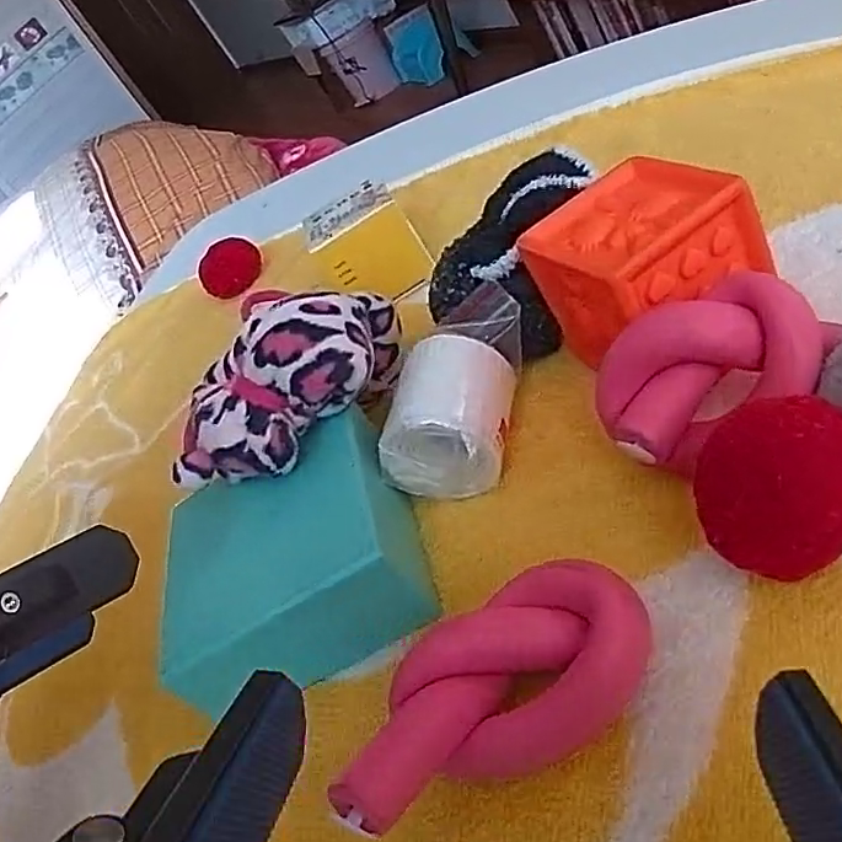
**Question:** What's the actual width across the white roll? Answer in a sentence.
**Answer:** My estimate is 3.5 centimeters.

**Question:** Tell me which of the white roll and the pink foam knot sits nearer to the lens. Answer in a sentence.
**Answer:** The nearer one is the pink foam knot.

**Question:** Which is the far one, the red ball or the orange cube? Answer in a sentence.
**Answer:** It's the orange cube.

